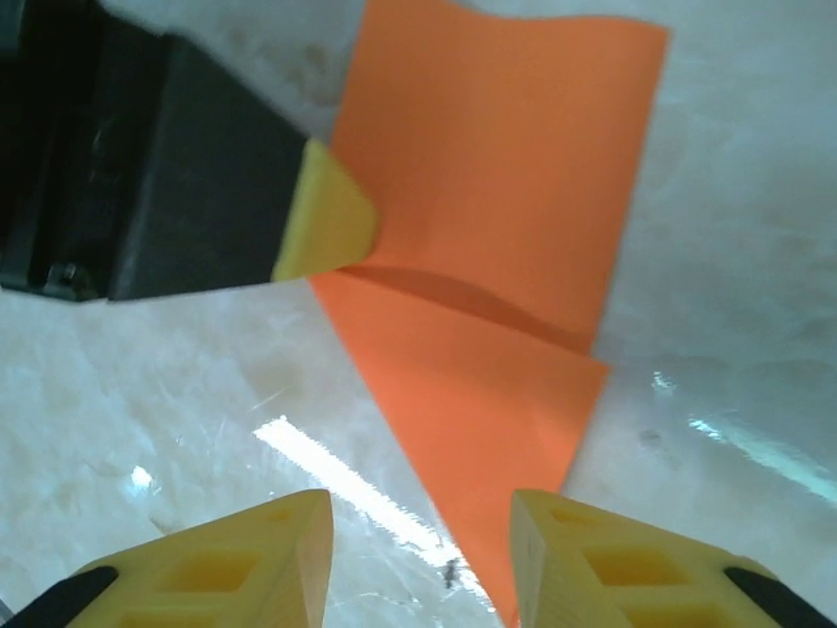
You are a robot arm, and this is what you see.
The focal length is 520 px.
<question>how far is the folded orange paper at x=496, y=196 off the gripper centerline, left or right?
1) right by 1 inch 2) left by 1 inch</question>
<answer>1</answer>
<question>how far ahead of the gripper tips is the folded orange paper at x=496, y=196 along its axis
1) 2 inches 2) 8 inches 3) 4 inches</question>
<answer>3</answer>
